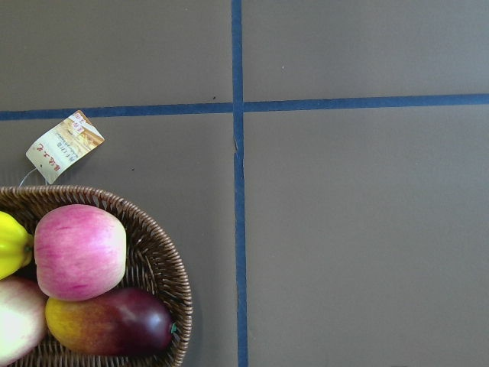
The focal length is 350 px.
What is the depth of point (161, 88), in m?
0.358
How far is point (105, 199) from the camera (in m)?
0.320
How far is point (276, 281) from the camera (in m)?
0.357
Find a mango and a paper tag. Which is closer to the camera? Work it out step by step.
Mango: pixel (107, 320), depth ≈ 30.3 cm
Paper tag: pixel (65, 146), depth ≈ 35.7 cm
Compare the depths: 30.3 < 35.7
Closer to the camera: mango
